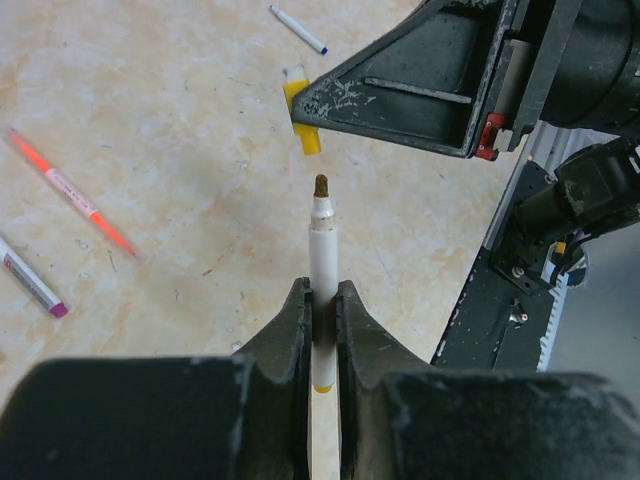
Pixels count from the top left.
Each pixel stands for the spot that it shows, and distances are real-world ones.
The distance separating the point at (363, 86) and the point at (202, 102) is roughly 0.265 metres.
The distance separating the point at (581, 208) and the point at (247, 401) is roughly 0.461 metres.
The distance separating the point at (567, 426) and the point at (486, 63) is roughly 0.160 metres.
